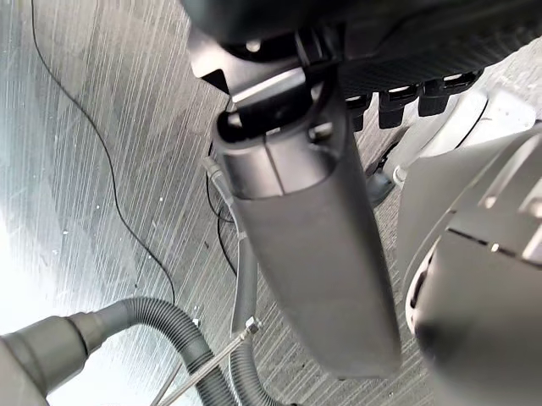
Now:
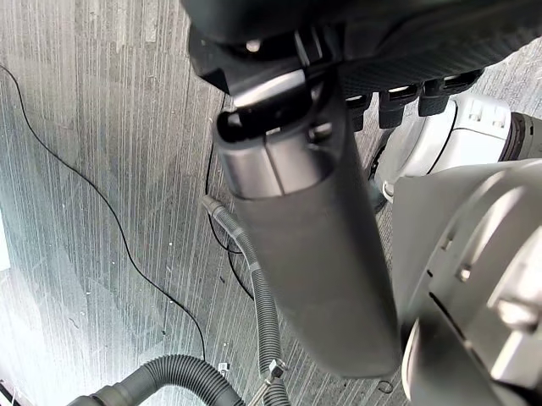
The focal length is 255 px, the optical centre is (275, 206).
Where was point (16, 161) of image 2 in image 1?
[15, 81]
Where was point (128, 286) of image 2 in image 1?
[108, 233]
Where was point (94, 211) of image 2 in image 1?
[88, 150]
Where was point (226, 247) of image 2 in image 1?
[217, 213]
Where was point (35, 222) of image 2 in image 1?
[22, 148]
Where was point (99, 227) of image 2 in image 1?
[90, 167]
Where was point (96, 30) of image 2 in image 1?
out of view
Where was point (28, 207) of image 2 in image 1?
[18, 132]
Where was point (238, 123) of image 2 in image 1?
on the gripper
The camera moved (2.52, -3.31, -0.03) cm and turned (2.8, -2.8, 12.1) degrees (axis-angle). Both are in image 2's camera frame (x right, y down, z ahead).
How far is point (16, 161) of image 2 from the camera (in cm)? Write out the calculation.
Match in image 1: (15, 81)
Lens distortion: too large to triangulate
Estimated depth ≈ 93.9 cm
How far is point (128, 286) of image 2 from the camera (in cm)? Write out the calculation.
Match in image 1: (108, 233)
Lens distortion: small
With the camera's turn undone = (108, 233) rotated by (-2.8, 2.8, -12.1) degrees = (134, 277)
Shift in y = 277 − 286 = -9 px, too small to triangulate
Estimated depth ≈ 98.0 cm
